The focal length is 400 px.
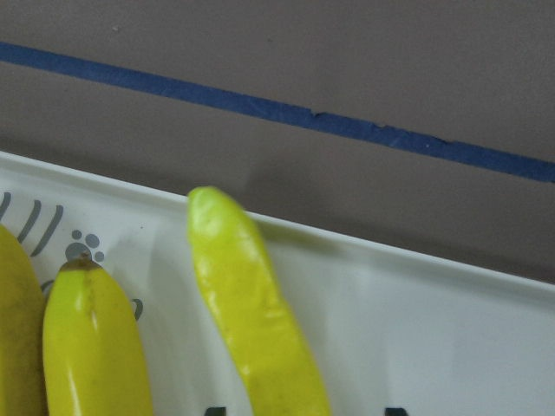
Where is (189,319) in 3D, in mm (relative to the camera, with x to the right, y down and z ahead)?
(-43, 53, 196)

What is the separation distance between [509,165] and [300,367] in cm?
13.5

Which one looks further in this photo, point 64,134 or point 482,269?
point 64,134

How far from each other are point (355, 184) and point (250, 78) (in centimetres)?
7.4

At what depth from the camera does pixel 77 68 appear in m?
0.205

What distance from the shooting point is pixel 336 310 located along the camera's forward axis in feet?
0.628

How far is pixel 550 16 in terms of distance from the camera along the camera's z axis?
192 millimetres

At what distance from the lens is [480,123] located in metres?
0.192

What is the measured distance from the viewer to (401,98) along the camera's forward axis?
7.67 inches

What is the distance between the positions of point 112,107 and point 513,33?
200 mm

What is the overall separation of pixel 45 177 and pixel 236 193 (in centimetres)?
9.5

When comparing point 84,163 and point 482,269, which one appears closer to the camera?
point 482,269

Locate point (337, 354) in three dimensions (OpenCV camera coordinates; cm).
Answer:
(2.8, 6.8, 19.1)

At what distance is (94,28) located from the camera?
0.205 metres

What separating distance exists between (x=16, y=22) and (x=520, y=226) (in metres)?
0.272

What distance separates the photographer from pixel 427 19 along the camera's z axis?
0.195m

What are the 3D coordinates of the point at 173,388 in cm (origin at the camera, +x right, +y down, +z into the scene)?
(-5.0, 8.7, 19.5)

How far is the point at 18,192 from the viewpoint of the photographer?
203 millimetres

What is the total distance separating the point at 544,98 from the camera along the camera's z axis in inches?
7.51

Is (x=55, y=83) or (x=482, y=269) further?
(x=55, y=83)

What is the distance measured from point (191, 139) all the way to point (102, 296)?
0.275ft
